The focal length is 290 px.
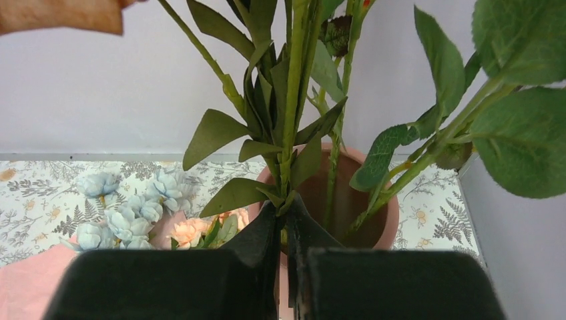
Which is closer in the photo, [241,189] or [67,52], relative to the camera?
[241,189]

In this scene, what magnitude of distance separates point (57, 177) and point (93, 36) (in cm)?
32.8

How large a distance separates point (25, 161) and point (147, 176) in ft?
0.896

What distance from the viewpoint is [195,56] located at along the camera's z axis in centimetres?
36.6

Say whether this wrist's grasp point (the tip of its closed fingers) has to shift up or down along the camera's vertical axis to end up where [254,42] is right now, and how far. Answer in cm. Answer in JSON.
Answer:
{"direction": "up", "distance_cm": 6.4}

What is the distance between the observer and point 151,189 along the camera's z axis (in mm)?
451

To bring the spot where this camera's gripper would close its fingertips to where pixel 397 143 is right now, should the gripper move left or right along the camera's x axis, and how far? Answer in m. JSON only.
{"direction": "right", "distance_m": 0.050}

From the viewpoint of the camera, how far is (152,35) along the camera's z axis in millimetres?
344

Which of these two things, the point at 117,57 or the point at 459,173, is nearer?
the point at 117,57

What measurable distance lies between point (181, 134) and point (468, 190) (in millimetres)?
492

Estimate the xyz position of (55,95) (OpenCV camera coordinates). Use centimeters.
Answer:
(-35.4, -10.4, 43.8)

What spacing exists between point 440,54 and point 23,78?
1.773 feet

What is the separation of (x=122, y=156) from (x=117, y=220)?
210 mm

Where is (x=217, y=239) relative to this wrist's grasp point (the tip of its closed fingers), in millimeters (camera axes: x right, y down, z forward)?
(-93, 87, 247)

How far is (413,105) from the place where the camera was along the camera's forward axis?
413 mm

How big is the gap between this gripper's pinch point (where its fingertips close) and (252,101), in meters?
0.056

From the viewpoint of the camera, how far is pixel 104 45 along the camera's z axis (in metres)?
0.360

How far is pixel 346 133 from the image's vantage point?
47.1cm

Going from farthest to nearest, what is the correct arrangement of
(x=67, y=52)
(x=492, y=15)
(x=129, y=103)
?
(x=129, y=103) → (x=67, y=52) → (x=492, y=15)

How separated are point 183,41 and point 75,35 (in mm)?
134

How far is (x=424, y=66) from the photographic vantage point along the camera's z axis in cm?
36.0

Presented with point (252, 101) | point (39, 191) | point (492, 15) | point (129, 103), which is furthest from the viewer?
point (39, 191)

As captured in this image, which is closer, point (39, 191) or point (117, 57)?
point (117, 57)

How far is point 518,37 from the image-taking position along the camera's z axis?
0.262ft

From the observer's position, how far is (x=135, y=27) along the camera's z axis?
33.6 centimetres

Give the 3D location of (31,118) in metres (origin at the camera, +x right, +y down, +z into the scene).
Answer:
(-0.432, -0.077, 0.485)

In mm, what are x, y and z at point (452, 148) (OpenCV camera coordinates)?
(68, -6, 117)
